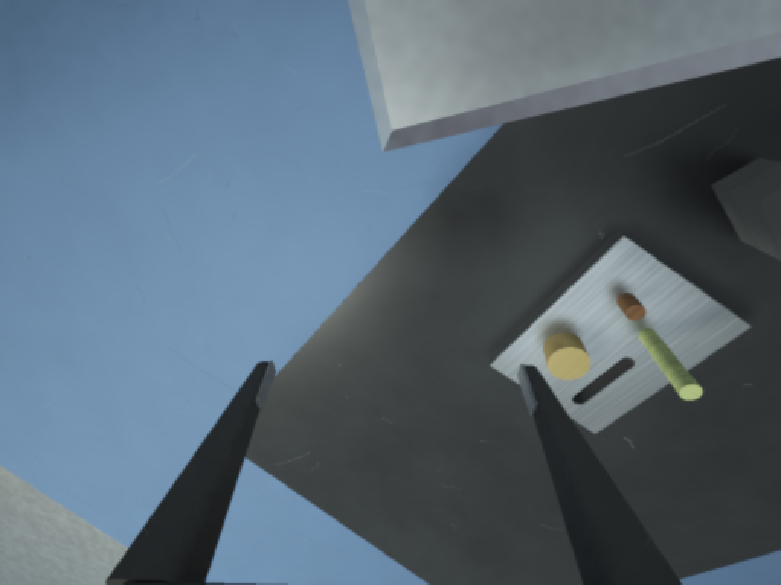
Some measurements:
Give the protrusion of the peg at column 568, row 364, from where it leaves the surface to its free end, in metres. around 0.015 meters
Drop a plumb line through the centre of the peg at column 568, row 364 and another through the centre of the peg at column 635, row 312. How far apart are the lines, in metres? around 0.041 meters
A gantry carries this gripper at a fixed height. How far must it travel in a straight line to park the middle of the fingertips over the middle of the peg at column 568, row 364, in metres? around 0.089 meters
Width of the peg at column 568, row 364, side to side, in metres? around 0.021 meters
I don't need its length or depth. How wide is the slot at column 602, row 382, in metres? around 0.008 meters
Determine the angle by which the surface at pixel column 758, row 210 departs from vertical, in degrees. around 0°
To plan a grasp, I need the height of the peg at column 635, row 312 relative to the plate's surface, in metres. around 0.013 meters
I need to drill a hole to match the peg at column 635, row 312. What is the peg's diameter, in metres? around 0.009 meters
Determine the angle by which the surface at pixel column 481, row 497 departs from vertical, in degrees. around 90°
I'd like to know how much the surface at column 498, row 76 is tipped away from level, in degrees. around 0°
